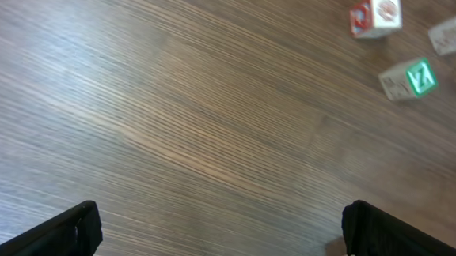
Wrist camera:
To get my fingers lined up with the airplane-marked cube at (376, 15), which way and how far do I move sideways? Reply in plain English.

Something like 14 cm right.

I need the approach-axis distance from the fingertips to the airplane-marked cube at (376, 15). Reply in plain English.

Looks like 18 cm.

